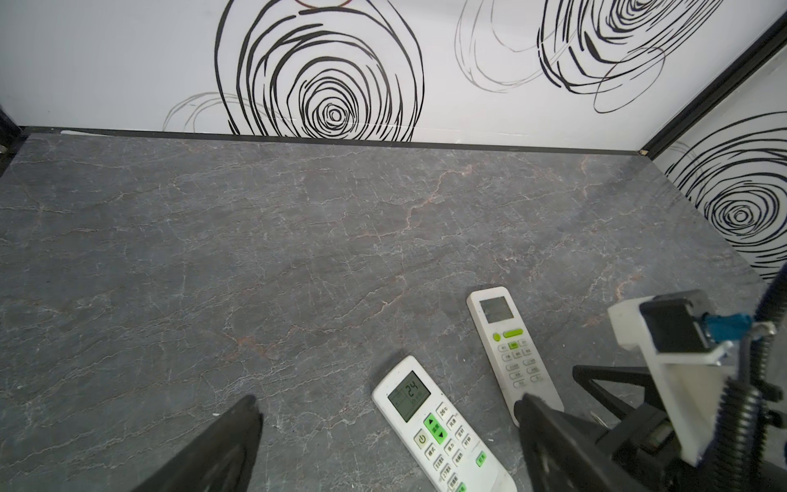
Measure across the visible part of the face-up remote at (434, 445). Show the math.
True size ≈ 5.7 cm
Opposite edges: (416, 460), (465, 420)
Size in the image = √((465 - 416)² + (460 - 420)²) = 63 px
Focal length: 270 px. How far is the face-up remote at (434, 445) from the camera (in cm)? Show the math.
Distance = focal length · true size / size in the image = 270 · 5.7 / 63 = 24.4 cm
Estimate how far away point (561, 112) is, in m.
0.548
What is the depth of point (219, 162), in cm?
38.3
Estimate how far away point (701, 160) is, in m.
0.603
